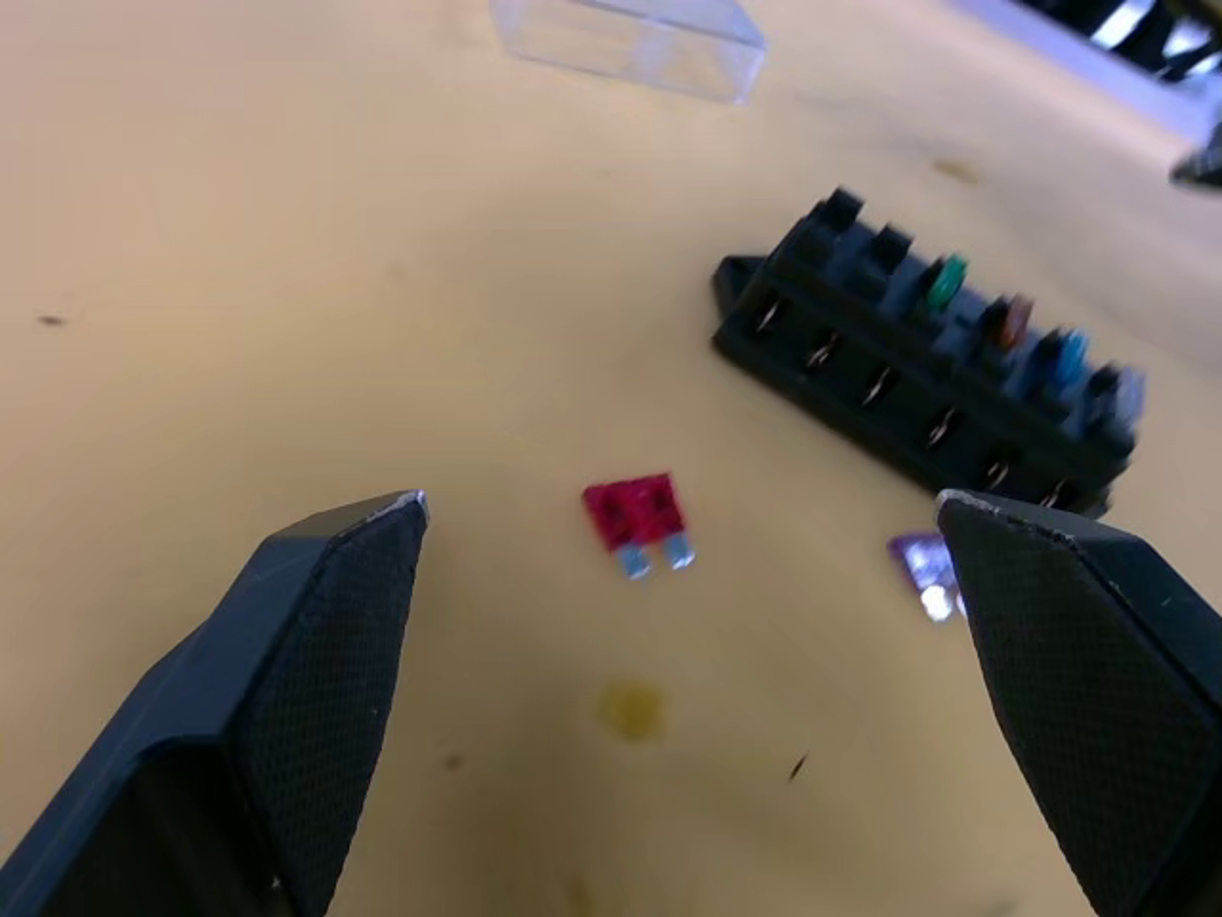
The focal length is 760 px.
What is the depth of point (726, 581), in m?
0.142
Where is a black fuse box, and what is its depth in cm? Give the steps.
Pixel: (833, 319)
Edge pixels: (763, 258), (1109, 482)
Span in the image = √((1109 - 763)² + (482 - 258)²) = 412 px
Real span ≈ 9.0 cm
Distance = focal length · real span / span in the image = 760 · 9.0 / 412 = 16.6 cm
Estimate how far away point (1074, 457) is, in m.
0.164
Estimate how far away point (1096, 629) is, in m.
0.069
